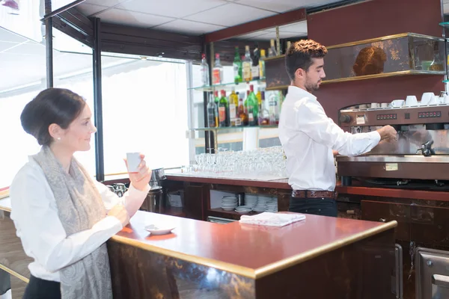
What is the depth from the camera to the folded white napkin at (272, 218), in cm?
203.1
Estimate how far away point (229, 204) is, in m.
4.156
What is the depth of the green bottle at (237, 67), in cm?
505.9
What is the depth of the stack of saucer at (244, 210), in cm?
403.1
